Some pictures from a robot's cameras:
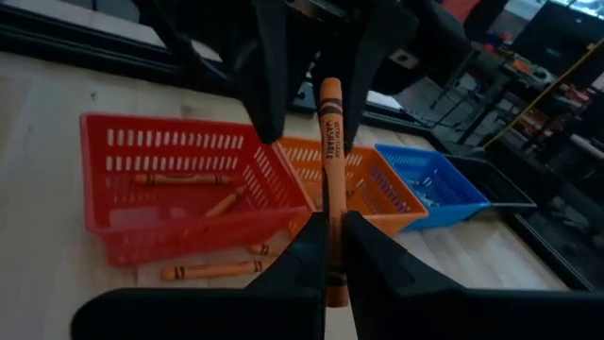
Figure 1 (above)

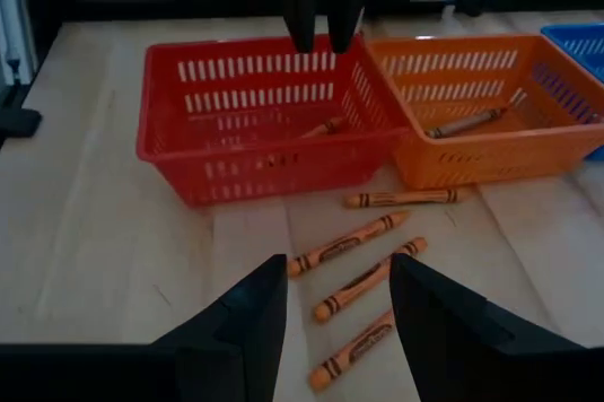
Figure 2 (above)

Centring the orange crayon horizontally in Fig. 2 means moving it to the left.
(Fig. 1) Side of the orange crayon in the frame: left.
